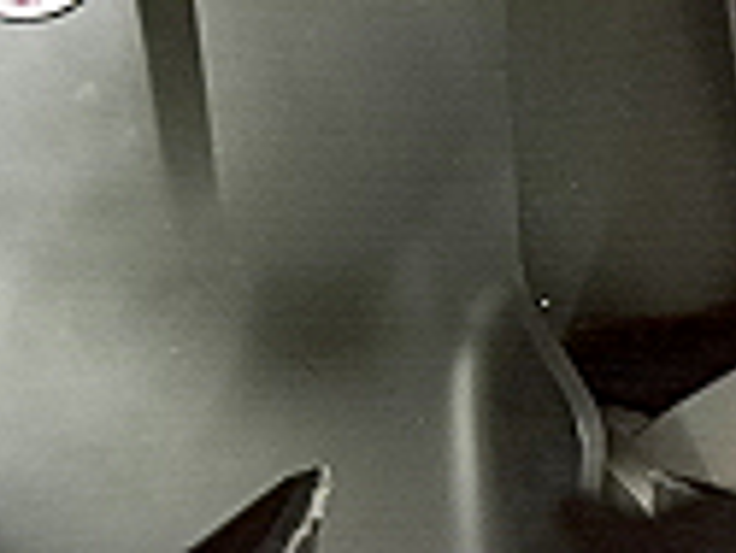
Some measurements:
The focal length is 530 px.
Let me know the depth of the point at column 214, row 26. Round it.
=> 18 cm
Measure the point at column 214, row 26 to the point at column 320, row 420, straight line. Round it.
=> 15 cm
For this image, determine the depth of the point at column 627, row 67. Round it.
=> 28 cm
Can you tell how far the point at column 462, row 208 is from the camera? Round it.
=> 22 cm
